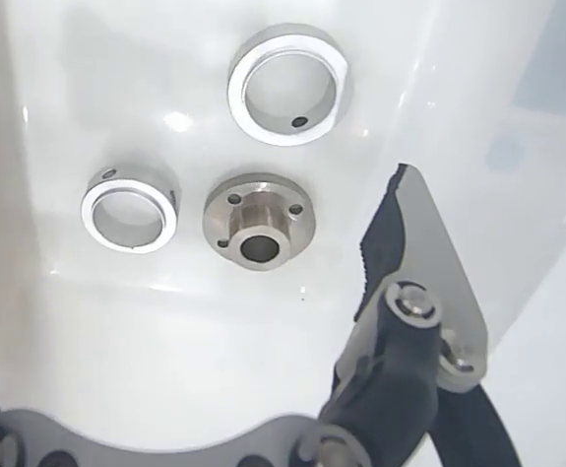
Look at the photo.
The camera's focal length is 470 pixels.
<question>How far away from the viewer does point (75, 26) sit?</question>
<answer>17 cm</answer>
<question>Work out how far point (151, 30) is from the camera's viewpoint.</question>
<answer>18 cm</answer>
<question>Which one is less deep in the scene, point (243, 17) or point (395, 329)?</question>
<answer>point (395, 329)</answer>
<question>camera to point (483, 53) distance pls</question>
<answer>20 cm</answer>
<question>Point (158, 201) is how far from the camera?</question>
<answer>22 cm</answer>
<question>Check whether the distance from the camera to point (19, 128) is below 10 cm. Write 1 for yes and 0 for no.</question>
<answer>0</answer>
<question>What is the true 3D distance from point (19, 128) to point (151, 30)?</question>
<answer>8 cm</answer>
